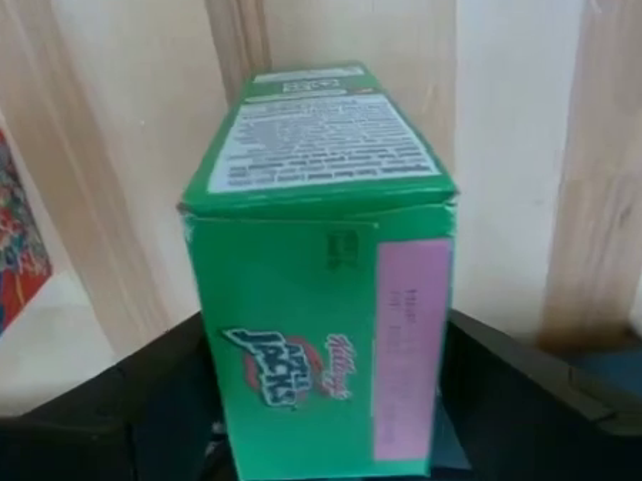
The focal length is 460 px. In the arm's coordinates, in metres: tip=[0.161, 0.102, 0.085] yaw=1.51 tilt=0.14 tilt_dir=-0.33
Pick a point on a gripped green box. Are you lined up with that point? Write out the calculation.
Gripped green box: pixel (325, 276)
Going straight down, the gripper lands at: (333, 328)
Gap right in the picture ≈ -0.004 m
Gap up in the picture ≈ 0.028 m
Picture right, in the arm's axes = (cos(yaw), sin(yaw)) = (cos(1.51), sin(1.51)) = (0.061, 0.998)
Picture up, in the arm's axes = (-sin(yaw), cos(yaw)) = (-0.998, 0.061)
Move = gap right * picture right + gap up * picture up = -0.004 * (0.061, 0.998) + 0.028 * (-0.998, 0.061) = (-0.028, -0.002) m
Target = tip + move = (0.161, 0.102) + (-0.028, -0.002) = (0.133, 0.100) m
Length of the move = sqrt((-0.028)^2 + (-0.002)^2) = 0.028 m
Lined up (within 0.02 m)? 0.028 >= 0.02, so no
